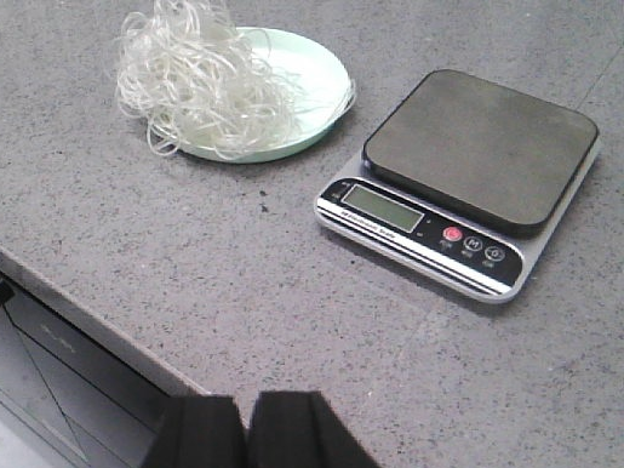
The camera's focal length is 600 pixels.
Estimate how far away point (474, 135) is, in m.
0.45
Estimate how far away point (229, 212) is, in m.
0.45
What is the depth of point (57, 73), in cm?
57.3
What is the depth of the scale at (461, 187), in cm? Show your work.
Actual size ~ 14.0 cm
Opposite edges: (376, 131), (558, 222)
Size in pixels = sqrt((558 - 376)**2 + (222 - 131)**2) = 203 px
Depth = focal length * actual size / size in pixels = 600 * 14.0 / 203 = 41.4 cm
